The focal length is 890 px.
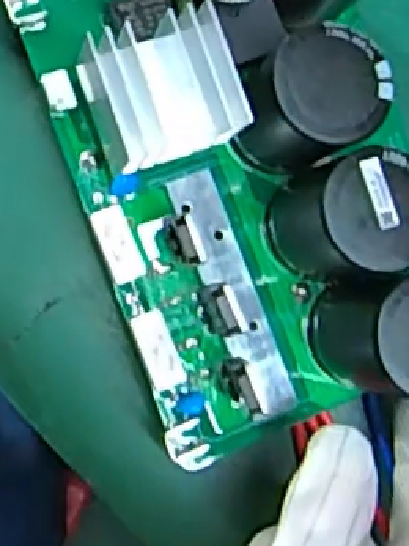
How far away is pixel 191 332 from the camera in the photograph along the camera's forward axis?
0.280 metres

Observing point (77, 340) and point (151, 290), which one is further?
point (77, 340)

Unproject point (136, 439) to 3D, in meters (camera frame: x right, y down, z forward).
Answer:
(-0.023, 0.054, 0.305)

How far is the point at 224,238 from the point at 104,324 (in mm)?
53

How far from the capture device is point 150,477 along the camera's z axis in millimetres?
307

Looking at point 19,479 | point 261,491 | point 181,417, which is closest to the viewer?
point 181,417

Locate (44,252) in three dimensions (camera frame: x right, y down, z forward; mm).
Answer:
(-55, -7, 306)

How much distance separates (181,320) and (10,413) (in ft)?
0.620

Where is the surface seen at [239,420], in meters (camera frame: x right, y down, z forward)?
(0.011, 0.044, 0.282)

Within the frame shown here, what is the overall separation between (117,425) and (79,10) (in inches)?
5.39

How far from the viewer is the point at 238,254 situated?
0.288 meters

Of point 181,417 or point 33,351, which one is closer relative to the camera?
point 181,417

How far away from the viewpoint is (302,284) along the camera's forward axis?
28.9 cm

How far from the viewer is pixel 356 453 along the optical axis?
25.3 centimetres

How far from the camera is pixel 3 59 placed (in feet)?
1.005

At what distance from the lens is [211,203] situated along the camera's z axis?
0.938ft

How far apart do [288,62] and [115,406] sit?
13.2 centimetres

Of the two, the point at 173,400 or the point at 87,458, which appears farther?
the point at 87,458

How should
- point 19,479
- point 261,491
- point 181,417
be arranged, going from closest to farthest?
point 181,417
point 261,491
point 19,479

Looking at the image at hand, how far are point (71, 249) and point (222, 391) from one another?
2.80 inches

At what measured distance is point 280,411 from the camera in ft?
0.937

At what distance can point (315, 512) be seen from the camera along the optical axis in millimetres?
245

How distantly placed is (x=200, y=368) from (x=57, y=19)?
11.8 centimetres
